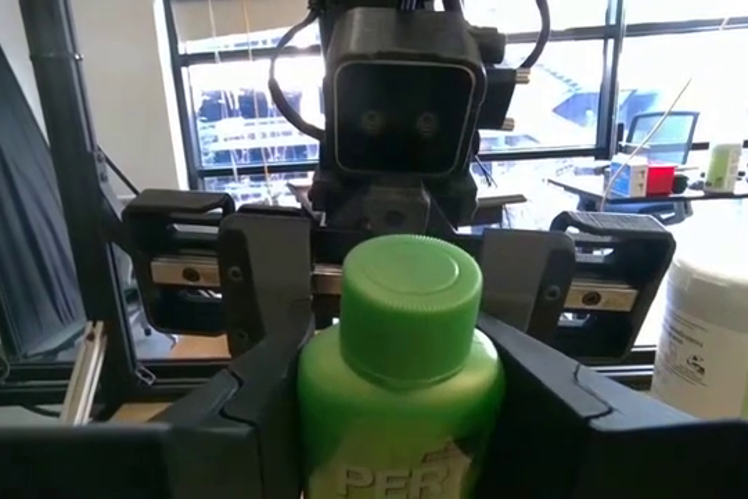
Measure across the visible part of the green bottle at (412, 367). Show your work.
Real span ~ 3.5 cm
Endpoints: (299, 367), (500, 367)
Span in the image = 500 - 299 = 201 px
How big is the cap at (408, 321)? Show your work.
Real span ~ 2.3 cm
Endpoints: (405, 384), (414, 236)
Span in the image = sqrt((414 - 405)**2 + (384 - 236)**2) = 148 px
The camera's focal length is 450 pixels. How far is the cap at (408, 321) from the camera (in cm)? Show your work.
Depth = focal length * real span / span in the image = 450 * 2.3 / 148 = 7.0 cm
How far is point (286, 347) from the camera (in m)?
0.08
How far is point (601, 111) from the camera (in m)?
3.26
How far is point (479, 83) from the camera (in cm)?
14.0
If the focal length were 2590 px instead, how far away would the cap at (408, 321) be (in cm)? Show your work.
Depth = focal length * real span / span in the image = 2590 * 2.3 / 148 = 40.2 cm
